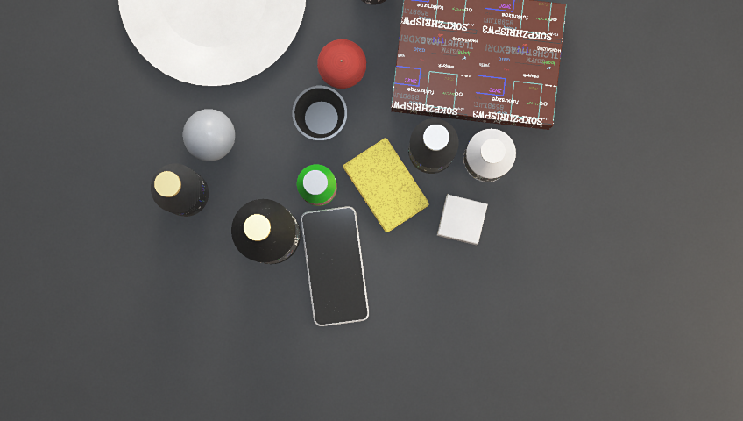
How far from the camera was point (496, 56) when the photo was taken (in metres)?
2.608

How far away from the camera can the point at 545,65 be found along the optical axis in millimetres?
2608

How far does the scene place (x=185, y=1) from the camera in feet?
8.760

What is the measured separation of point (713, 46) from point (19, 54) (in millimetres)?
899

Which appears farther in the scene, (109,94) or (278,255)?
(109,94)

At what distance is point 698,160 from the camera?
2.662 metres

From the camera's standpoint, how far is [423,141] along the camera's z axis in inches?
96.92

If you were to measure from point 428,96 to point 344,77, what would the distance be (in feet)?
0.359

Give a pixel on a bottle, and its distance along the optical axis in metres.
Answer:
(316,185), 2.543 metres

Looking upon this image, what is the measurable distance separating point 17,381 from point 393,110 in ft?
1.961

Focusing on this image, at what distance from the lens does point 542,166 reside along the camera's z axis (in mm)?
2663

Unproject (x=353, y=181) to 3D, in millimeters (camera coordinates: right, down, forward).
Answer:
(-23, -38, 2636)

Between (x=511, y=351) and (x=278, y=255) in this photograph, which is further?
(x=511, y=351)

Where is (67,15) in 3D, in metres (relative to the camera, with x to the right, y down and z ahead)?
(-0.394, -0.253, 2.674)

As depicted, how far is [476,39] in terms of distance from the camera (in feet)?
8.561

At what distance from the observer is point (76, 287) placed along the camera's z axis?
8.727 feet

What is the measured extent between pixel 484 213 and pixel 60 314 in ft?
1.846

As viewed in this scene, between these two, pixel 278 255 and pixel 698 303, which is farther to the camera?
pixel 698 303

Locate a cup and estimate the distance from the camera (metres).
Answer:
(319, 112), 2.663 metres
